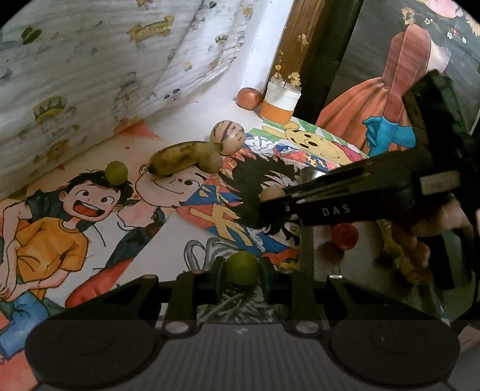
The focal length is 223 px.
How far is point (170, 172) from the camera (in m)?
0.239
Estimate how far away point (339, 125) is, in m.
0.734
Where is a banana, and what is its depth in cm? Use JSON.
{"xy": [183, 158], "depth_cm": 24.9}
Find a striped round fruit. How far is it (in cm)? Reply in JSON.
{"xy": [227, 137], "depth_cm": 29.1}
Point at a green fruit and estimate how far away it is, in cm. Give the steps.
Pixel: (241, 267)
Opposite edges: (242, 250), (242, 285)
Span in pixels = 285 − 250 = 35 px
Physical span ≈ 2.5 cm
Distance from the camera = focal length × physical span ÷ span in pixels = 223 × 2.5 ÷ 35 = 15.9 cm
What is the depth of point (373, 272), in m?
0.218
